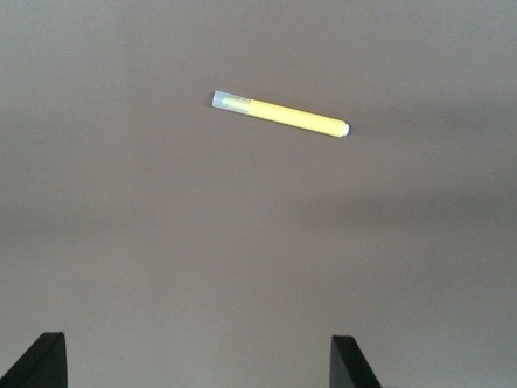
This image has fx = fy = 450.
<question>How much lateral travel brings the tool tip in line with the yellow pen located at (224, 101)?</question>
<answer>0.5 cm to the right</answer>
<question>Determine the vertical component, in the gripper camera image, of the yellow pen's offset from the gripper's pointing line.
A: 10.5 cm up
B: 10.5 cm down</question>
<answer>A</answer>
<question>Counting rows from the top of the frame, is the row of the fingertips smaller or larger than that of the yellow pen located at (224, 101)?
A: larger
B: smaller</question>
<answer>A</answer>
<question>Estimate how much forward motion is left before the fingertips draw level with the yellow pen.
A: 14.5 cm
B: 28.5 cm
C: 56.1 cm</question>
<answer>B</answer>
